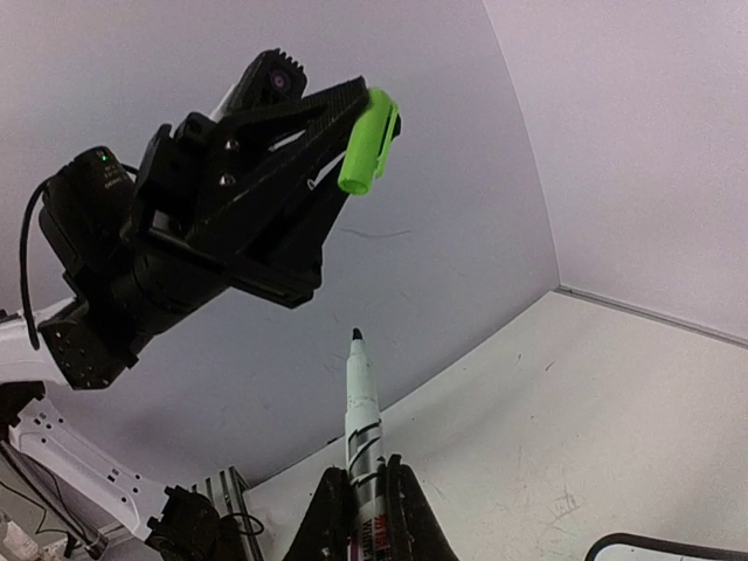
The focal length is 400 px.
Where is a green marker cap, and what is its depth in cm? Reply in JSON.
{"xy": [372, 133], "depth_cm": 13.6}
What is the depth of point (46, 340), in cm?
22.6
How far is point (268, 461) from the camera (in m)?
0.607
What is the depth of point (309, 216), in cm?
16.2
